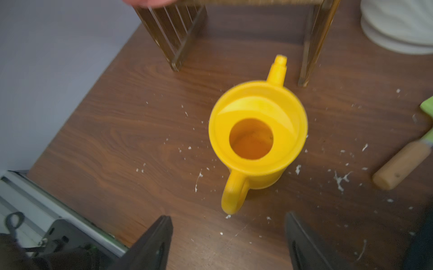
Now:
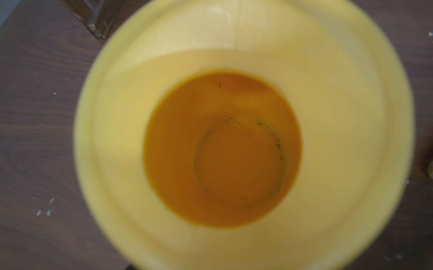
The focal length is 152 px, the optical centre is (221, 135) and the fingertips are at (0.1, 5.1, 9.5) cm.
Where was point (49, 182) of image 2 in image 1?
[143, 154]
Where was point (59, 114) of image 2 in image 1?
[149, 115]
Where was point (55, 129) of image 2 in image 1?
[146, 124]
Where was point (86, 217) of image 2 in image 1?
[163, 176]
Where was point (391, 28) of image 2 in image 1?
[370, 84]
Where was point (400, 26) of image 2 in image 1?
[377, 83]
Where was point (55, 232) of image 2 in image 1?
[146, 182]
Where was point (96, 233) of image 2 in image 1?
[168, 186]
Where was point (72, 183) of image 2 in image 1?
[155, 156]
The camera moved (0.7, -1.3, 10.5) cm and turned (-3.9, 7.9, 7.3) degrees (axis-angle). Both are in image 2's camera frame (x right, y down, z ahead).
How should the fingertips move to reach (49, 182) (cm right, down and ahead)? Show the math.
Match in image 1: (143, 154)
Lens distortion: small
With the camera's turn undone = (143, 154) rotated by (3.9, -7.9, -7.3) degrees = (118, 157)
Shift in x = 118 - 49 = 69 px
Pixels from centre = 118 - 221 = -103 px
Depth = (focal length * move right - pixels from centre * move ahead) / shift = (152 * 0.7 - (-103) * 10.5) / 69 = (106.4 - (-1081.5)) / 69 = 1187.9 / 69 = 17.2 cm
Right of the camera: about -19.7 cm
Down from the camera: about 4.9 cm
From the fingertips = (right, down, depth) - fingertips = (-19.7, 4.9, 17.2) - (0.1, 5.1, 9.5) = (-19.8, -0.2, 7.7) cm
Would the fingertips close on that exact spot? no
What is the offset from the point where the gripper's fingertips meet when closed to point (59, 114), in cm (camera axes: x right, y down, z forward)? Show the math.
Match in image 1: (149, 115)
Lens distortion: small
With the camera's turn undone = (149, 115) rotated by (3.9, -7.9, -7.3) degrees = (118, 114)
Shift in x = 118 - 59 = 59 px
Pixels from centre = 118 - 221 = -103 px
Depth = (focal length * move right - pixels from centre * move ahead) / shift = (152 * 0.7 - (-103) * 10.5) / 59 = (106.4 - (-1081.5)) / 59 = 1187.9 / 59 = 20.1 cm
Right of the camera: about -21.7 cm
Down from the camera: about -2.7 cm
From the fingertips = (right, down, depth) - fingertips = (-21.7, -2.7, 20.1) - (0.1, 5.1, 9.5) = (-21.8, -7.8, 10.6) cm
Would the fingertips close on that exact spot? no
